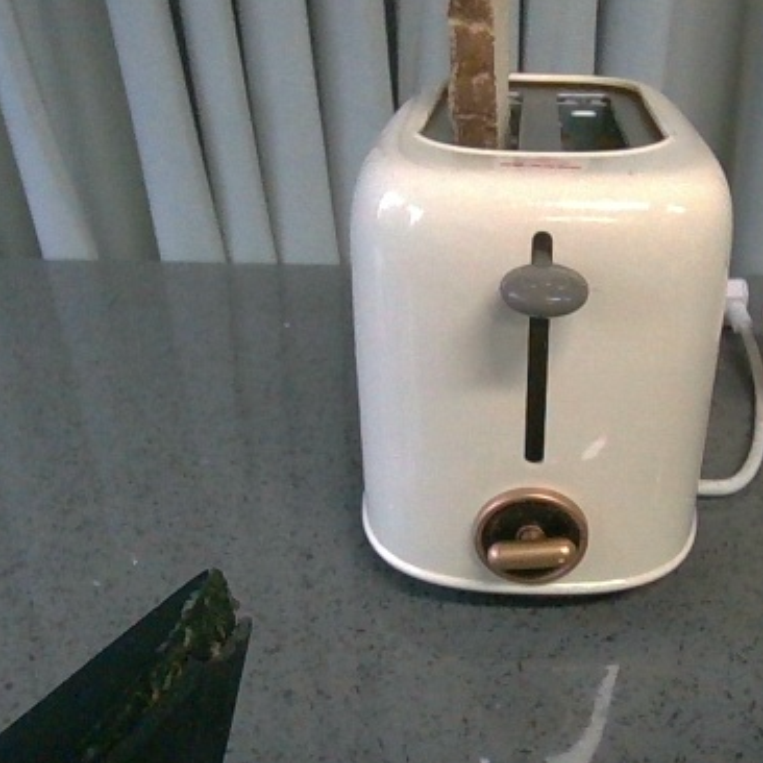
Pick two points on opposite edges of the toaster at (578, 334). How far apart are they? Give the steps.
Actual size ≈ 12.0 cm
Opposite edges: (355, 334), (718, 334)
Size in pixels = 718 − 355 = 363 px
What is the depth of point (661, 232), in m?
0.246
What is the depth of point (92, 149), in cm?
62.1
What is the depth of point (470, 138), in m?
0.310
